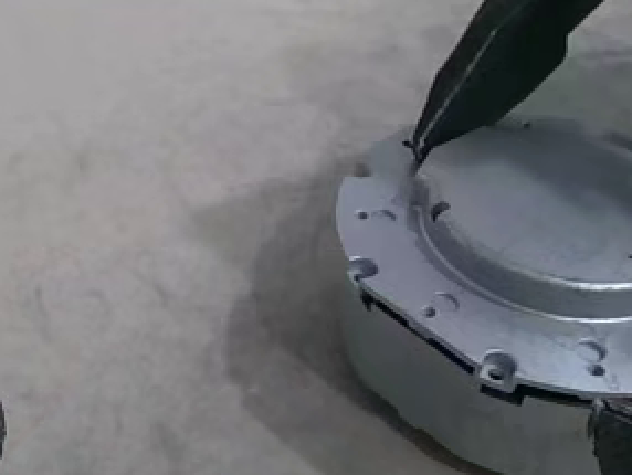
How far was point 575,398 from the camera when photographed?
0.540ft

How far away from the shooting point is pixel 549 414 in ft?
0.547

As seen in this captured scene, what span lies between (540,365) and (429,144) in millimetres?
70

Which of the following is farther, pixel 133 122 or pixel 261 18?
pixel 261 18

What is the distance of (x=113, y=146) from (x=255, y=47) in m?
0.081

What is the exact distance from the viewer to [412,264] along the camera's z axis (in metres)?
0.187

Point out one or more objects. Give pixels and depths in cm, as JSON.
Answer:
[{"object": "motor housing", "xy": [443, 387], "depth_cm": 17.5}]

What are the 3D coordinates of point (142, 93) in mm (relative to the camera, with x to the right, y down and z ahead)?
(-62, -51, 314)

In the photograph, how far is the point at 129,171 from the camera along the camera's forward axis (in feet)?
0.908

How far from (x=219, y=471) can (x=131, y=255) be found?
0.079 meters

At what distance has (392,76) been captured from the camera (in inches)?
12.95

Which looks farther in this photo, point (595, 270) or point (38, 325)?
point (38, 325)

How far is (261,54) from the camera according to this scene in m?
0.337

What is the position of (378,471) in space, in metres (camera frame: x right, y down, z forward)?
(0.015, 0.053, 0.194)

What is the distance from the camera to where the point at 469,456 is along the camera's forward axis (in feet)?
0.598

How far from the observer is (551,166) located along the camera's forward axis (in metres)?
0.208

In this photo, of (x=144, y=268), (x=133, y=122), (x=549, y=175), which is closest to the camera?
(x=549, y=175)

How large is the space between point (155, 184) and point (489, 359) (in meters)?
0.138
